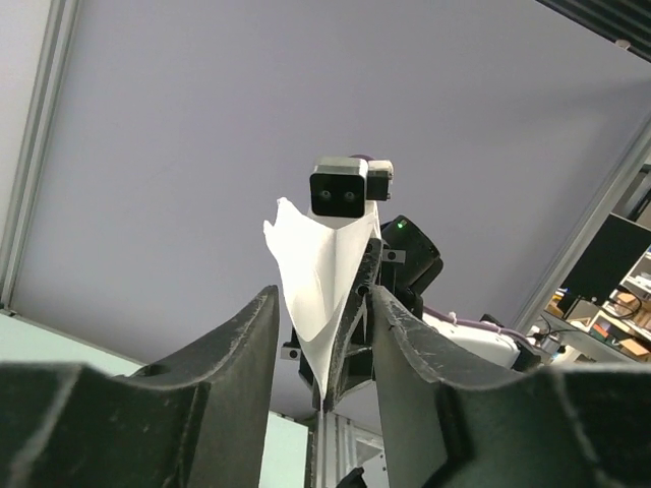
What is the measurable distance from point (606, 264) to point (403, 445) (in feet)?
3.46

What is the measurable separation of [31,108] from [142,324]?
47.0 centimetres

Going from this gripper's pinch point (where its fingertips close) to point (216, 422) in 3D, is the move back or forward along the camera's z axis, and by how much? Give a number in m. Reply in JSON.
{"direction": "back", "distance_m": 0.085}

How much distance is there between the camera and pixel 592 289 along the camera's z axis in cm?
94.8

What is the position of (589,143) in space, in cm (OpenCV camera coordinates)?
(50.3, -19.9, 76.0)

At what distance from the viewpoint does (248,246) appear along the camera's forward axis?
0.82 m

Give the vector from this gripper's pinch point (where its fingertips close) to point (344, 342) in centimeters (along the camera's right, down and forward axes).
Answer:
(1.1, 3.8, 8.2)

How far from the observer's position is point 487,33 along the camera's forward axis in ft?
2.29

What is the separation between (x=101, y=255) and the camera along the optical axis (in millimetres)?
824

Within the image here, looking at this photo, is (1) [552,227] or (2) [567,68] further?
(1) [552,227]

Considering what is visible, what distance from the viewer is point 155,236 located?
0.81 m

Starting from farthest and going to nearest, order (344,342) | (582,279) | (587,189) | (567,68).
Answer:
(582,279) → (587,189) → (567,68) → (344,342)

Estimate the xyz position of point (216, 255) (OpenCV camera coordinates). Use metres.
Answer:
(-0.234, 0.018, 0.824)

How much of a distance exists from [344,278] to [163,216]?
2.287 ft

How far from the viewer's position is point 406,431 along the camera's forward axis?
8.3 cm

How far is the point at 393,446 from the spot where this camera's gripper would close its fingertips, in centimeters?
6.3

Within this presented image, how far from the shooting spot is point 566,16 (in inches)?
27.36

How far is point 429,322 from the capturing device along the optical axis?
44.5 cm

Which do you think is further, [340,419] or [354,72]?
[340,419]

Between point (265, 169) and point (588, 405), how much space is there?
770 millimetres

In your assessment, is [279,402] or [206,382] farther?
[279,402]

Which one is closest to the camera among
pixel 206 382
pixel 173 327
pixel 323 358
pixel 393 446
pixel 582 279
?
pixel 206 382

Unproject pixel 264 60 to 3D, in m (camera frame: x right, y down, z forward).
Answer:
(-0.115, -0.336, 0.712)

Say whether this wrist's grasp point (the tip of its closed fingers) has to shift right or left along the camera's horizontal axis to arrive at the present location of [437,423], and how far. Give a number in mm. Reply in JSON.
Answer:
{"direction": "right", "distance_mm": 18}

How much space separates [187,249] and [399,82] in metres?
0.53

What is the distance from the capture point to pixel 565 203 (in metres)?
0.80

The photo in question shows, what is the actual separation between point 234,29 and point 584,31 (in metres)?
0.62
